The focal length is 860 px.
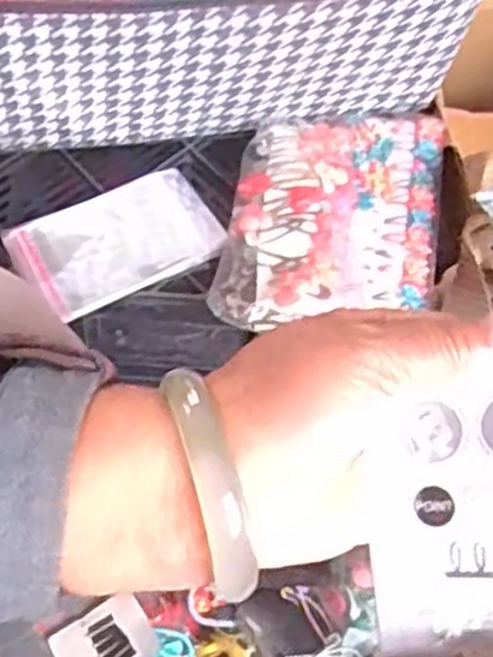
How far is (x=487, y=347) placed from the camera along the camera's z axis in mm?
289

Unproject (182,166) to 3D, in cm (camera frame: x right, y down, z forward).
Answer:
(-5.9, -14.6, 76.9)

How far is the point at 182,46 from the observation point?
62.1 centimetres

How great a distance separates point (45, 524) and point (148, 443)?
3.9 cm

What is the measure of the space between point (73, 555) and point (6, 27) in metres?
0.431

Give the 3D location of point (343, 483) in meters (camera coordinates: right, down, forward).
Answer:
(0.030, 0.050, 0.282)

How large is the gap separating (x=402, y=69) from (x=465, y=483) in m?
0.517

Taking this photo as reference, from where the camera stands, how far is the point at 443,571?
289mm

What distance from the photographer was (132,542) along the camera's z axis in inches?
10.44

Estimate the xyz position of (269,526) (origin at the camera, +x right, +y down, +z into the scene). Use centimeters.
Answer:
(0.7, 6.3, 27.4)

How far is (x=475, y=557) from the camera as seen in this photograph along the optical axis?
28.6 cm

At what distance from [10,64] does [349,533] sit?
0.466 meters

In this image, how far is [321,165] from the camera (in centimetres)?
70.2

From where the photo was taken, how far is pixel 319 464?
27.4 centimetres

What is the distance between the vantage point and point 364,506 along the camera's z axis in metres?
0.295

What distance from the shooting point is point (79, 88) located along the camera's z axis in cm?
65.2

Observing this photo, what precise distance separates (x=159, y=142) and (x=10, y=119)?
0.137 m

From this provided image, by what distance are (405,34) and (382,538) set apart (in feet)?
1.601
